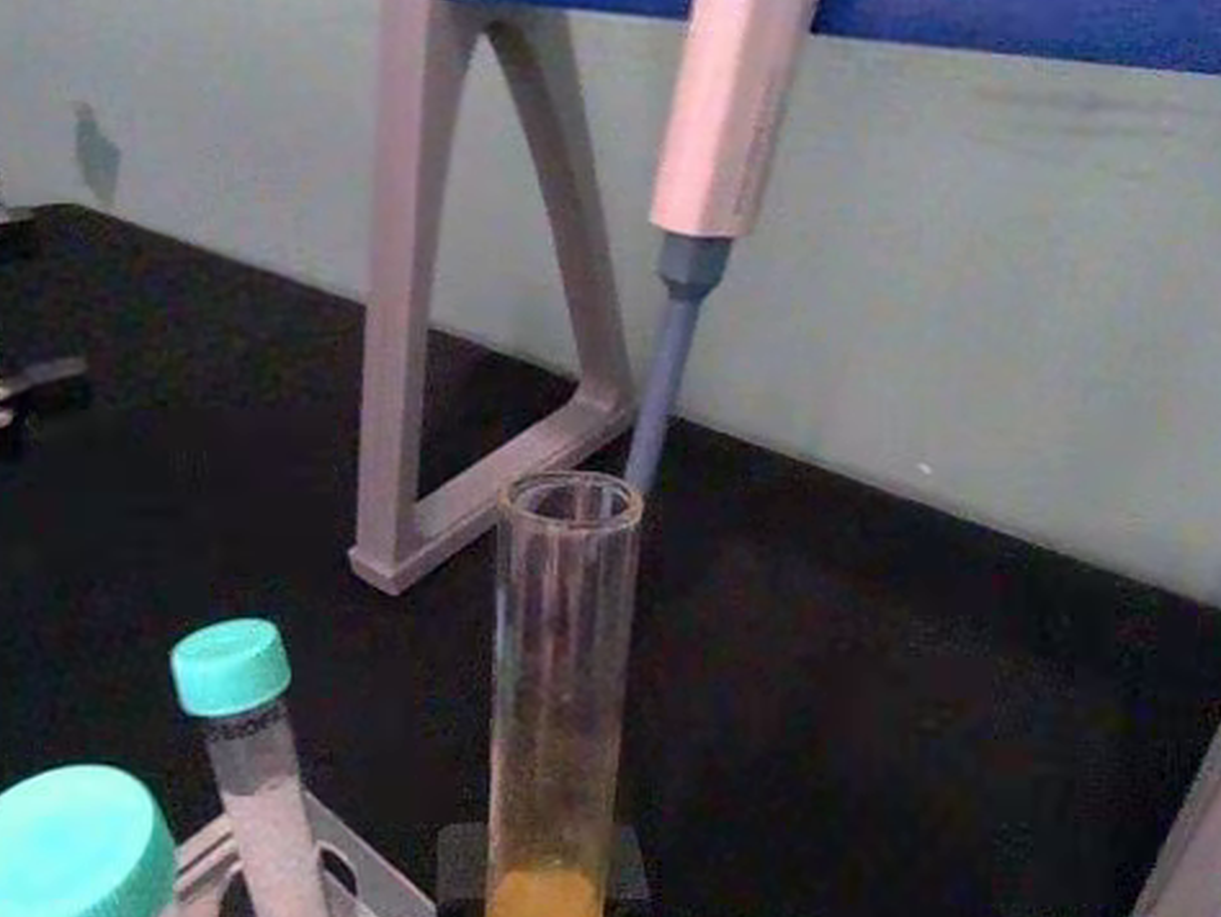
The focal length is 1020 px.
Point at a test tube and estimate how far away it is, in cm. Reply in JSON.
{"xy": [567, 534], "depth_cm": 11.0}
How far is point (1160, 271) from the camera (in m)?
0.33
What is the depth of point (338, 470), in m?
0.47
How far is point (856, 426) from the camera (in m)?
0.43
